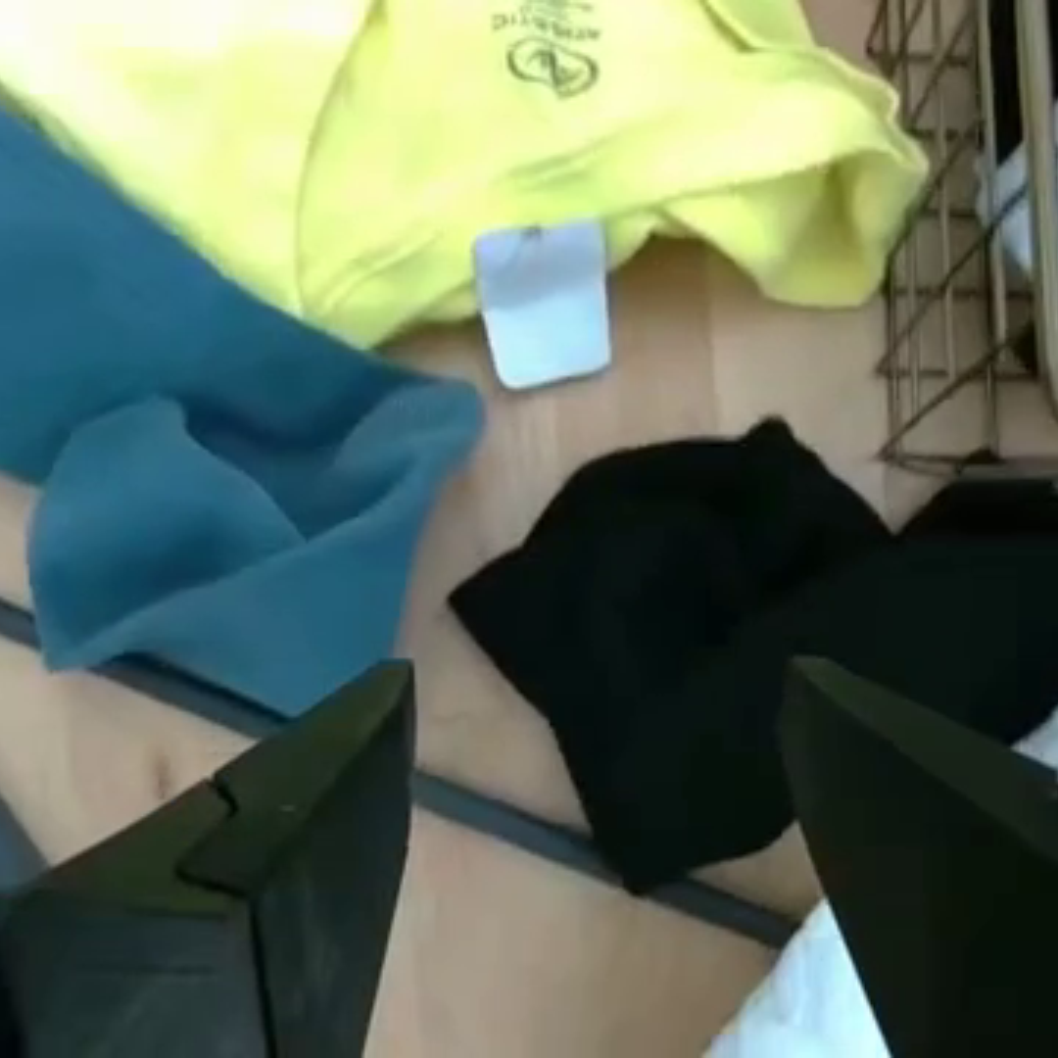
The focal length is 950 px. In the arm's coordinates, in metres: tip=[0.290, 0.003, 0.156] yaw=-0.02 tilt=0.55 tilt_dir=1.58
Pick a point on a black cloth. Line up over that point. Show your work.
Black cloth: pixel (794, 636)
Where the gripper would land: (557, 710)
Gap right in the image ≈ 0.054 m
Gap up in the image ≈ 0.017 m
Image right, in the arm's axes = (cos(yaw), sin(yaw)) = (cos(-0.02), sin(-0.02)) = (1.000, -0.020)
Image up, in the arm's axes = (-sin(yaw), cos(yaw)) = (0.020, 1.000)
Move = gap right · image right + gap up · image up = 0.054 · (1.000, -0.020) + 0.017 · (0.020, 1.000) = (0.054, 0.016) m
Goal = tip + move = (0.290, 0.003) + (0.054, 0.016) = (0.344, 0.019) m
Distance to move = √(0.054² + 0.016²) = 0.056 m
Lined up to begin with (within 0.02 m)? 0.056 ≥ 0.02, so no
